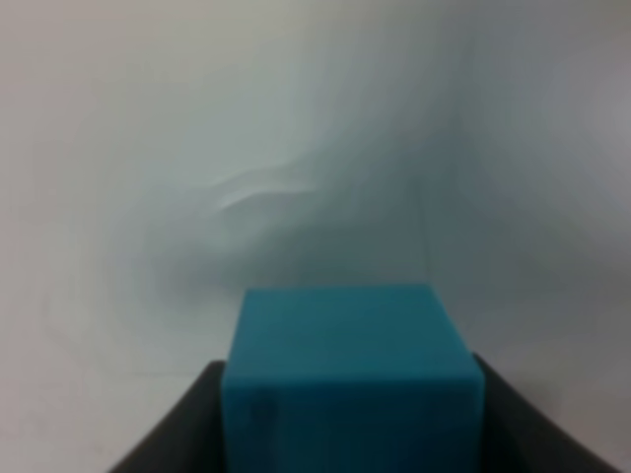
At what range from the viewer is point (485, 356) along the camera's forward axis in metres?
0.179

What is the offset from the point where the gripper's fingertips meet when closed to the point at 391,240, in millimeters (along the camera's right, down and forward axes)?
(20, -29, 57)

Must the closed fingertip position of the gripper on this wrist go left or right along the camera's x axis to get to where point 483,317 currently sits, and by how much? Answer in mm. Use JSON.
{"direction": "right", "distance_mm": 47}

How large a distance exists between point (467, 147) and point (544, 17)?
40 mm

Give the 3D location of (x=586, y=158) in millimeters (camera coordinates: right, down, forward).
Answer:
(76, -22, 171)

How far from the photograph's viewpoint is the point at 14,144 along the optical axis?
0.181m

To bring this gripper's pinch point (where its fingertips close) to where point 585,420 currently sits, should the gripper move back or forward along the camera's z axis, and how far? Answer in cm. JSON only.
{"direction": "back", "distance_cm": 2.4}

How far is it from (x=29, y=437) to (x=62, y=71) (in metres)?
0.114

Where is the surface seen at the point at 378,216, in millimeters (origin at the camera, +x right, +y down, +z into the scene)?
(18, -6, 177)

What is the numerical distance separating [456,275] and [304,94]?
69 mm

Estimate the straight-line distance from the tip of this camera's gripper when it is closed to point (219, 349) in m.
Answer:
0.072

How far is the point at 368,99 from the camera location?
0.567 feet

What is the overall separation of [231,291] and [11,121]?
0.082 m

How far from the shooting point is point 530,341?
0.178 m

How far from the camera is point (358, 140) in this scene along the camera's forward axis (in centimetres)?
17.5

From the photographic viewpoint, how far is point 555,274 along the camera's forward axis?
175 mm

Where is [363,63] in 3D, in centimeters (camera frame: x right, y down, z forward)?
(1.3, -5.0, 17.2)

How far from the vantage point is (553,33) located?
0.168 m

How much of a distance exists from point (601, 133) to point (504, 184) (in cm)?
3.0

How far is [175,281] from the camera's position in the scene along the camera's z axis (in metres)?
0.184

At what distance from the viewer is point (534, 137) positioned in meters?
0.171
